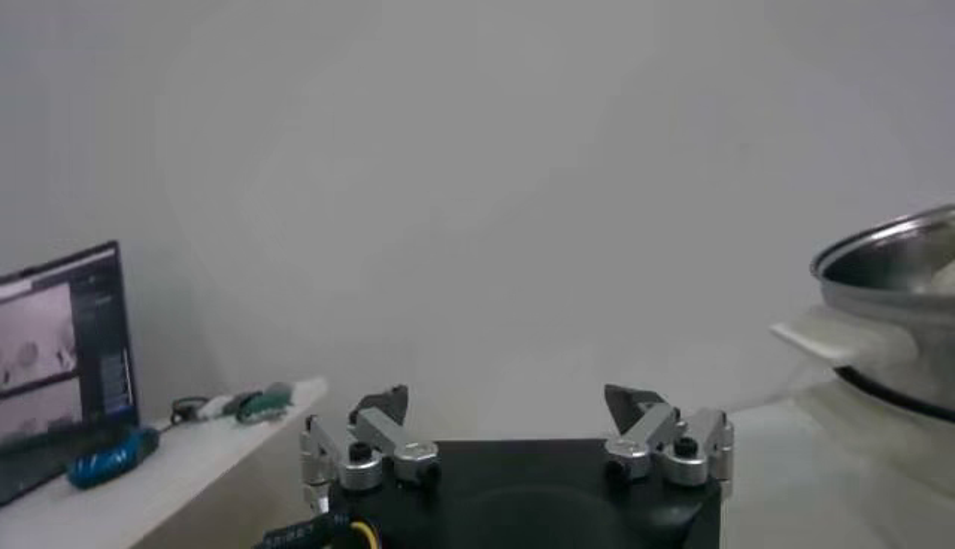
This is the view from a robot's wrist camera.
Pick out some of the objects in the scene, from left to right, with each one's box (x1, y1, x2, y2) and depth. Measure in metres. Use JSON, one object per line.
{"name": "black laptop", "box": [0, 242, 139, 506], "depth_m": 0.625}
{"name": "blue computer mouse", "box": [67, 428, 160, 489], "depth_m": 0.420}
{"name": "green plastic object", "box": [236, 383, 292, 424], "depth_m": 0.503}
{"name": "silver metal pot", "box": [774, 204, 955, 407], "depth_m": 0.406}

